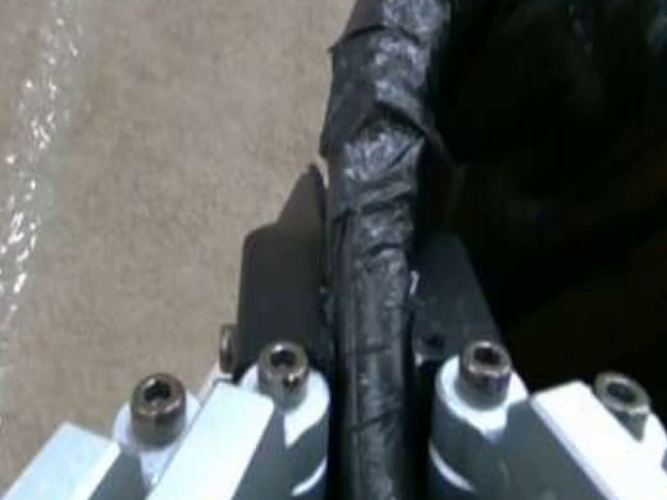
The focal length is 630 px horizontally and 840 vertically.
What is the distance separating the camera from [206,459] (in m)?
0.07

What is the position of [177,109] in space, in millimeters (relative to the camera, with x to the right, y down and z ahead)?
(-156, -106, 612)

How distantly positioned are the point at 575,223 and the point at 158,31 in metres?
0.54

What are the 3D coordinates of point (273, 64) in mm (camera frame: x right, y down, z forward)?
(-66, -154, 680)

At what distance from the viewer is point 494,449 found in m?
0.08

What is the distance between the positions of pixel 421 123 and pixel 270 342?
0.120 ft

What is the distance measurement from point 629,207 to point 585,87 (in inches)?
1.92

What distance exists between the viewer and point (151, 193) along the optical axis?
564 mm

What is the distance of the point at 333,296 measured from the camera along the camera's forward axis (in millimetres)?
100

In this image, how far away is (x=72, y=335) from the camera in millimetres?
489

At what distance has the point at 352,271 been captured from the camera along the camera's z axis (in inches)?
3.83

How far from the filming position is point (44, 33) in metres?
0.59

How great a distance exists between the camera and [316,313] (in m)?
0.10

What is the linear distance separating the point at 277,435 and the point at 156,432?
1.7 cm

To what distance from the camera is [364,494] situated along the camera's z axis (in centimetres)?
8.8

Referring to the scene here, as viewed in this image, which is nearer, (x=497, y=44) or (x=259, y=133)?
(x=497, y=44)

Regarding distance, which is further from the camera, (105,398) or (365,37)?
(105,398)

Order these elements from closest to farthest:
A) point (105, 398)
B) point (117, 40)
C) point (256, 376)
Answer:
point (256, 376), point (105, 398), point (117, 40)

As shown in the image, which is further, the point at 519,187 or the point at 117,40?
the point at 117,40

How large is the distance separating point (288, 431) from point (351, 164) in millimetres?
34

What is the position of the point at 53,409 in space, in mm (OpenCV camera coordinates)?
(-213, 91, 463)

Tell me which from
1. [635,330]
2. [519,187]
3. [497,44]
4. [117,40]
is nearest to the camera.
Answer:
[497,44]

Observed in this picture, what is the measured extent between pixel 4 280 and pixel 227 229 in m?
0.19
